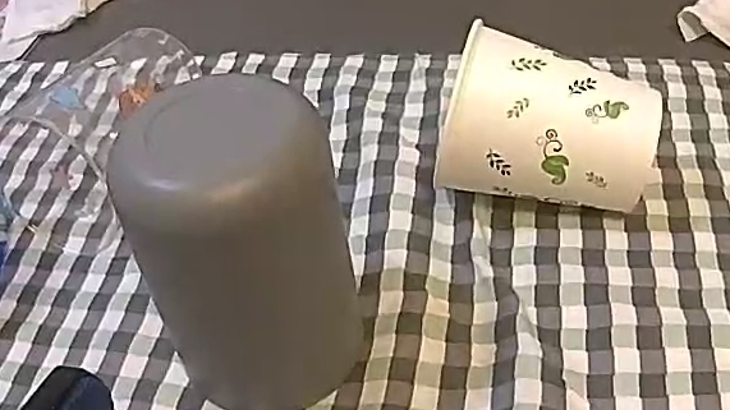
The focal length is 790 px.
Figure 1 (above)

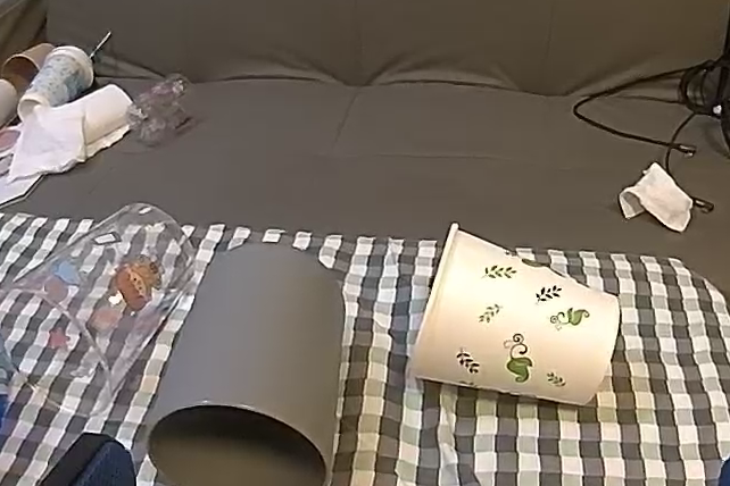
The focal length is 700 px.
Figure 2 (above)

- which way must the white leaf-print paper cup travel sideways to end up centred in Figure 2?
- Left.
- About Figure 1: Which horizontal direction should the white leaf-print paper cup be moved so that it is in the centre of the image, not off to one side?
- Left.
